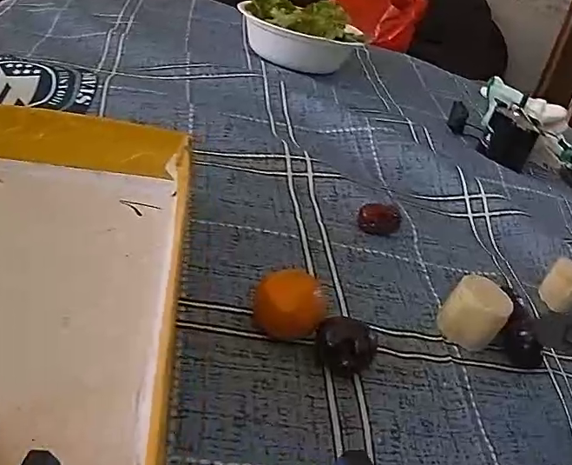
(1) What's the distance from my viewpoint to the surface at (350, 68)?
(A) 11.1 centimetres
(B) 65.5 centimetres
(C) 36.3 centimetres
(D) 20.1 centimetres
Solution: B
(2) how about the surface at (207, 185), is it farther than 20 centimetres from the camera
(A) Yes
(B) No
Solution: A
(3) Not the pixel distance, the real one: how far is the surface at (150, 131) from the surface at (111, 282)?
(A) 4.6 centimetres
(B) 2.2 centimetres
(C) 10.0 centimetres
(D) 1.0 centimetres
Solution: C
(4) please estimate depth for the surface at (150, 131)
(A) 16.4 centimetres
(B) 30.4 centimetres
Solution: B
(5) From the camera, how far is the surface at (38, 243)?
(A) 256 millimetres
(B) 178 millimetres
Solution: A
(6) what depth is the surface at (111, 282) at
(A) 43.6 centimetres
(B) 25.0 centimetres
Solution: B
